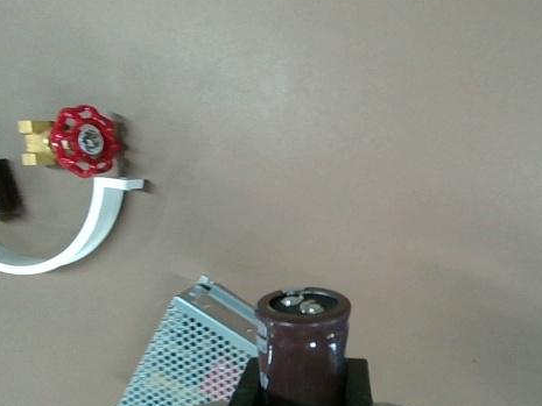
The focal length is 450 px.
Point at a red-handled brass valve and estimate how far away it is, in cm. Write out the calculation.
Location: (83, 142)
Edges: (71, 170), (98, 111)
Apparent size = sqrt((98 - 71)**2 + (170 - 111)**2) = 65 px
Actual size ~ 4.7 cm
Depth = focal length * actual size / apparent size = 450 * 4.7 / 65 = 32.5 cm
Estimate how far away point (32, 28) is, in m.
0.344
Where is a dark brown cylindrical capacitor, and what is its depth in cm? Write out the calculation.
Location: (303, 322)
Edges: (266, 394), (343, 394)
Apparent size = 343 - 266 = 77 px
Actual size ~ 2.4 cm
Depth = focal length * actual size / apparent size = 450 * 2.4 / 77 = 14.0 cm
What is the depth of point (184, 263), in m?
0.358
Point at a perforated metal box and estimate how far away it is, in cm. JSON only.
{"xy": [203, 346], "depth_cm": 32.7}
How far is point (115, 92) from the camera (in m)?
0.343
